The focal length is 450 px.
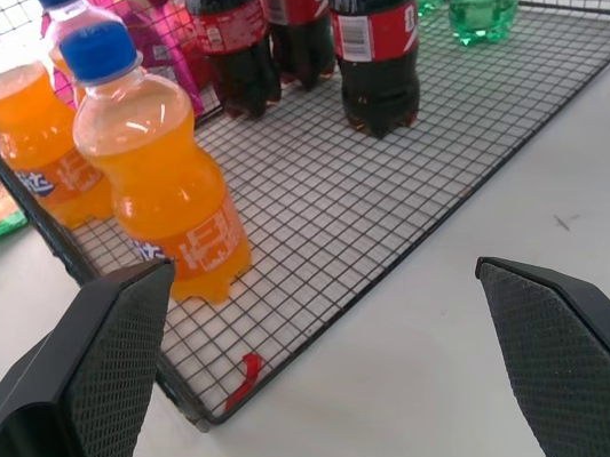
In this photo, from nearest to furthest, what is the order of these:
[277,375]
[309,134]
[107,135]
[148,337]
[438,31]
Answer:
[148,337], [107,135], [277,375], [309,134], [438,31]

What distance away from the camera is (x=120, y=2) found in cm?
41.9

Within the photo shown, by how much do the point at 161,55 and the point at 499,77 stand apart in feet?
1.006

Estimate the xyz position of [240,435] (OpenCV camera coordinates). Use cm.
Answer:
(-3.0, 9.7, 20.7)

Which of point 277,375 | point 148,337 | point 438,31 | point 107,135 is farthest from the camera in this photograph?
point 438,31

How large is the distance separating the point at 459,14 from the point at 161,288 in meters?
0.421

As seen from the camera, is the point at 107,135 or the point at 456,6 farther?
the point at 456,6

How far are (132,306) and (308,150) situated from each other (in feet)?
0.977

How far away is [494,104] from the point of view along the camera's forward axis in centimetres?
35.9

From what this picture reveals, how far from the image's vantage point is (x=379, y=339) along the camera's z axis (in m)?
0.230

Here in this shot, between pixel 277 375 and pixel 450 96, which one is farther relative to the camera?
pixel 450 96

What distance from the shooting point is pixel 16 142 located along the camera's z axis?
0.953 ft

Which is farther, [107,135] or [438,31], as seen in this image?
[438,31]

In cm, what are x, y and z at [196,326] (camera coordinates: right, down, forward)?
(-6.4, 5.8, 26.0)

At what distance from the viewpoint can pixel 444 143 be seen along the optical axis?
1.108 feet

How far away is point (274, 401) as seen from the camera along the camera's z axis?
0.217m

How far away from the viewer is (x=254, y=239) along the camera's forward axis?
30.3 centimetres

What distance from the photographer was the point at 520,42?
0.421 m

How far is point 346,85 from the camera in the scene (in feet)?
1.125

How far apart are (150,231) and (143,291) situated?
14.4cm

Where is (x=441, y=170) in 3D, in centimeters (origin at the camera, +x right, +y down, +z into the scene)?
(9.4, -4.0, 31.6)

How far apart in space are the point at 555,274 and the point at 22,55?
321 millimetres

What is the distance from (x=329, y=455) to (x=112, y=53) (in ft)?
0.632
